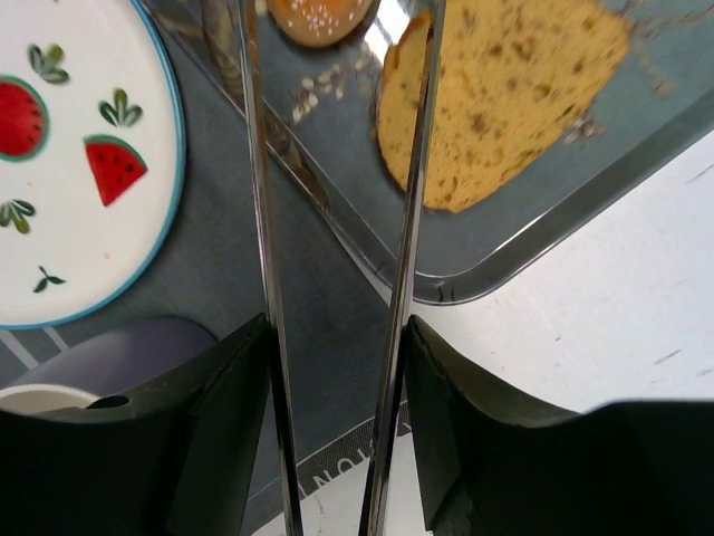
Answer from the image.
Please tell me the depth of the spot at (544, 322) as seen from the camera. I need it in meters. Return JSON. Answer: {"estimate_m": 0.247}
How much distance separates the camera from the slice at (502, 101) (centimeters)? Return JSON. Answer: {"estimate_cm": 19.2}
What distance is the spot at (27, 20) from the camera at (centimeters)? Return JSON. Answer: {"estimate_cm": 20.7}
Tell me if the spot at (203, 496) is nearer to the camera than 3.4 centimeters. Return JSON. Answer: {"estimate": false}
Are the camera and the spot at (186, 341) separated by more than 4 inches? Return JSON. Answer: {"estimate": true}
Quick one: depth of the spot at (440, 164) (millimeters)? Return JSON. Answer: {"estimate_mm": 200}
